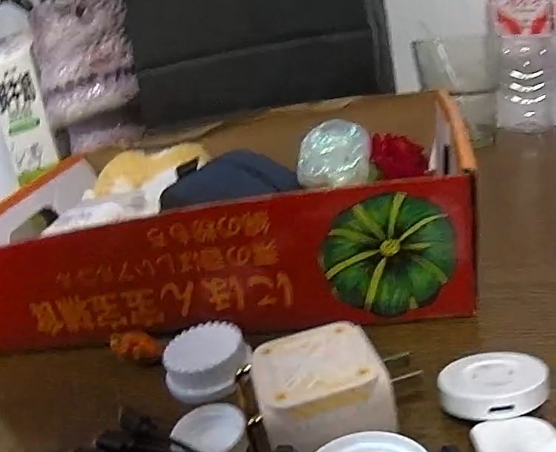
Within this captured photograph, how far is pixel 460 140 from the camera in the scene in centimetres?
25.5

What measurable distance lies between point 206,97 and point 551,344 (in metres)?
0.429

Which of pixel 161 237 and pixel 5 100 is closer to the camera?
pixel 161 237

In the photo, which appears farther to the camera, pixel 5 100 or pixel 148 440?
pixel 5 100

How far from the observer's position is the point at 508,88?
20.01 inches

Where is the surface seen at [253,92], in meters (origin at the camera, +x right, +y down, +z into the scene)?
(-0.027, -0.131, 0.530)

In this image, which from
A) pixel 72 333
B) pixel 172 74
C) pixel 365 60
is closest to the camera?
pixel 72 333

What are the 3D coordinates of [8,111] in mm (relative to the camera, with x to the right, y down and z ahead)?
(-346, -157, 635)

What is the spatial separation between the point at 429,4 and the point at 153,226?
43.7 cm

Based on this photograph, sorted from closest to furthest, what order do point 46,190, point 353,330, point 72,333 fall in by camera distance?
1. point 353,330
2. point 72,333
3. point 46,190

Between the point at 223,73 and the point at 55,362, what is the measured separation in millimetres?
340

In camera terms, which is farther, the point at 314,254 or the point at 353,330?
the point at 314,254

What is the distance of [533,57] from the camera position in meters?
0.486

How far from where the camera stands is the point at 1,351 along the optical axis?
0.307 meters

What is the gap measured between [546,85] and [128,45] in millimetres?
445

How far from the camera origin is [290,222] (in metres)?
0.231

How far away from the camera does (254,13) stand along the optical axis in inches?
19.70

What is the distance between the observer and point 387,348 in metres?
0.230

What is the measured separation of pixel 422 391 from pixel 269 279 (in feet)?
0.279

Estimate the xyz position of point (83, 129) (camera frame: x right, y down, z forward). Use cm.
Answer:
(-22.4, -11.6, 60.1)

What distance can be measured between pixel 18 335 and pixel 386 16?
0.451 m

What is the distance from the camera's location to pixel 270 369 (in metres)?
0.182

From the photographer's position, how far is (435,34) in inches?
21.77
